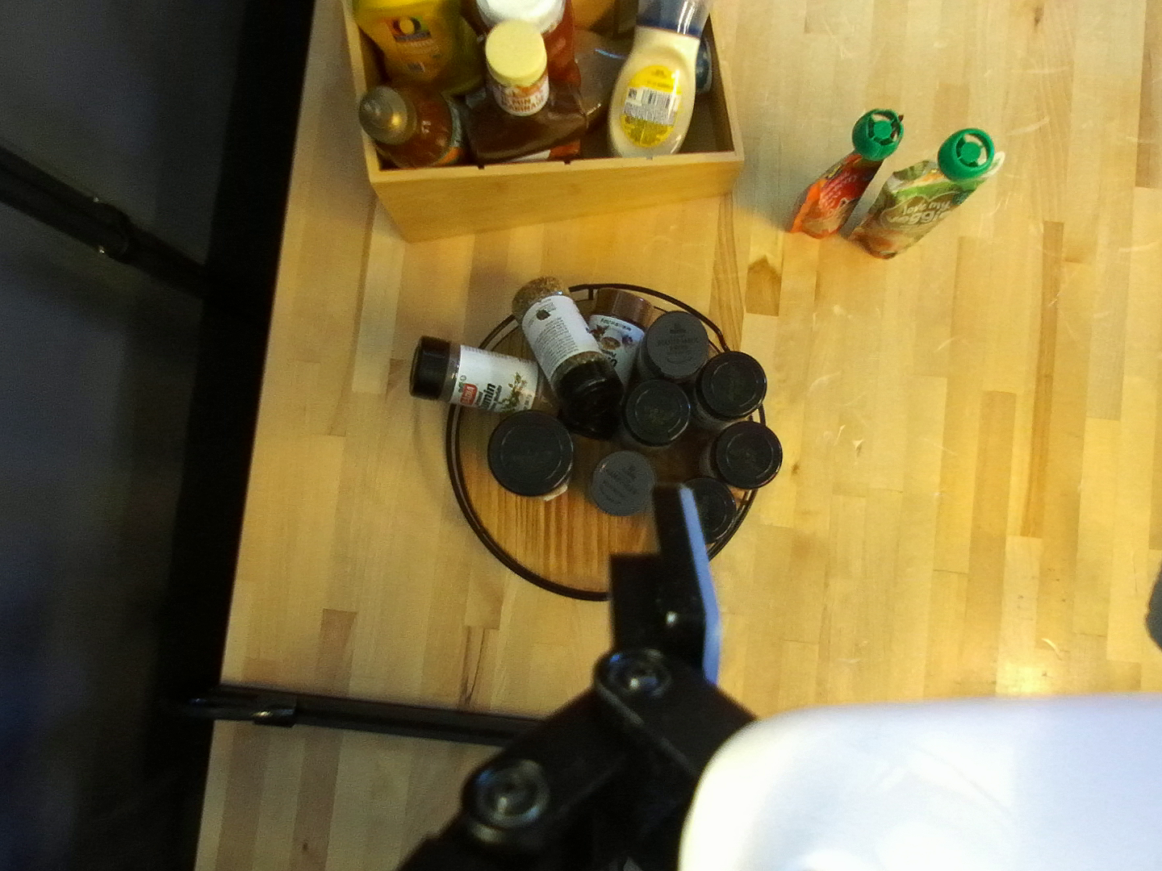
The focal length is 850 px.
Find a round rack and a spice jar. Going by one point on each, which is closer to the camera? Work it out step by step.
Round rack: pixel (553, 539), depth ~ 66.3 cm
Spice jar: pixel (574, 364), depth ~ 57.1 cm
Comparison: 57.1 < 66.3
Closer: spice jar
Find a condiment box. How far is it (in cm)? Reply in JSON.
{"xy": [445, 201], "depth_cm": 62.3}
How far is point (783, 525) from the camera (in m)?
0.676
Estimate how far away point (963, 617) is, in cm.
67.0
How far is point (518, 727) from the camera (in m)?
0.656
